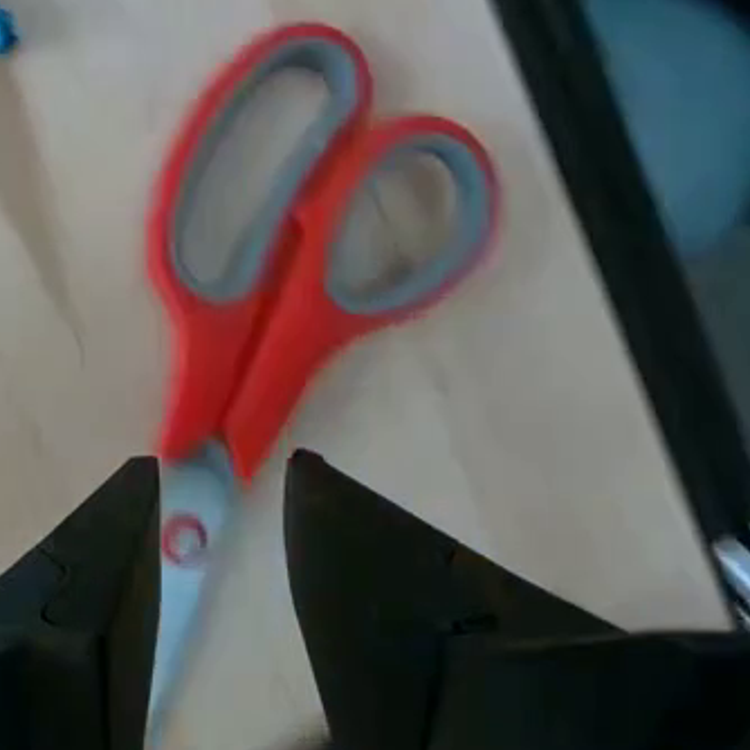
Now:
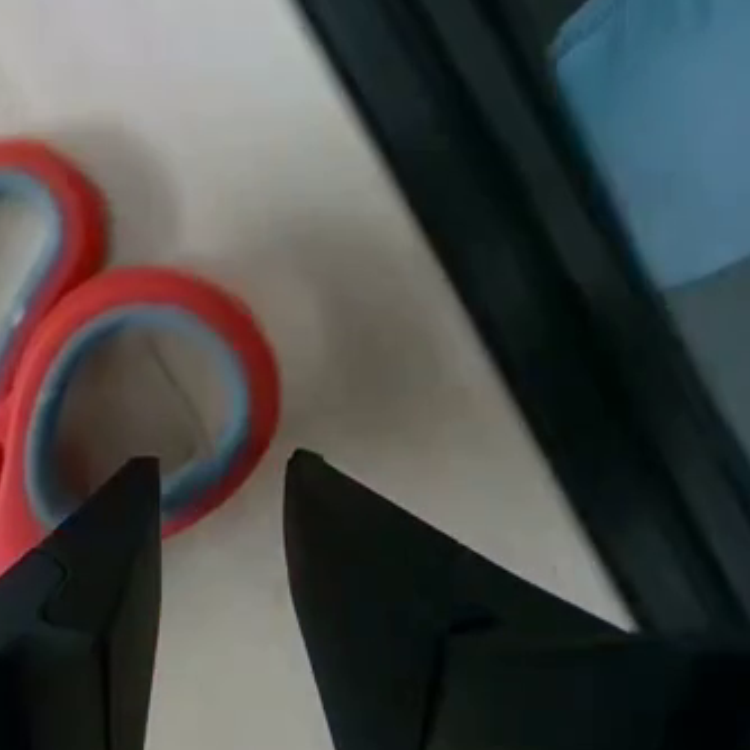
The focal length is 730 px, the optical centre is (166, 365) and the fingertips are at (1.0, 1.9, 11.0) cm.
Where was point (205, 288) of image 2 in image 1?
[461, 131]
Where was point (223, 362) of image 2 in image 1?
[475, 187]
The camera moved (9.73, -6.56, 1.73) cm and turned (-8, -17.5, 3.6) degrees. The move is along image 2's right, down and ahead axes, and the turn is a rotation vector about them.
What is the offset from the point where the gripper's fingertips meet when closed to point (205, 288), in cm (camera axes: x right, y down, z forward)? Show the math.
In image 1: (461, 131)
Lens distortion: small
With the camera's turn undone = (461, 131) rotated by (8, 17.5, -3.6) degrees = (777, -84)
Parallax in x = 777 - 205 = 572 px
Pixels from centre = 777 - 166 = 611 px
Depth = (focal length · move right - pixels from centre · move ahead) / parallax = (730 · 9.73 - 611 · 1.73) / 572 = (7102.9 - 1057.03) / 572 = 6045.87 / 572 = 10.6 cm
Right of the camera = (x - centre x) · depth / focal length = (205 - 166) · 10.6 / 730 = 0.6 cm
Down from the camera = (y - centre y) · depth / focal length = (288 - 365) · 10.6 / 730 = -1.1 cm
From the fingertips = (right, down, depth) - fingertips = (0.6, -1.1, 10.6) - (1.0, 1.9, 11.0) = (-0.4, -3.0, -0.4) cm
Is that point where the fingertips would close? no
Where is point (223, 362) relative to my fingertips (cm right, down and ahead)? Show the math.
In image 1: (475, 187)
Lens distortion: small
With the camera's turn undone = (475, 187) rotated by (8, 17.5, -3.6) degrees = (797, -11)
Parallax in x = 797 - 223 = 574 px
Pixels from centre = 797 - 166 = 631 px
Depth = (focal length · move right - pixels from centre · move ahead) / parallax = (730 · 9.73 - 631 · 1.73) / 574 = (7102.9 - 1091.63) / 574 = 6011.27 / 574 = 10.5 cm
Right of the camera = (x - centre x) · depth / focal length = (223 - 166) · 10.5 / 730 = 0.8 cm
Down from the camera = (y - centre y) · depth / focal length = (362 - 365) · 10.5 / 730 = 0.0 cm
From the fingertips = (right, down, depth) - fingertips = (0.8, 0.0, 10.5) - (1.0, 1.9, 11.0) = (-0.2, -1.9, -0.5) cm
Is that point where the fingertips would close? no
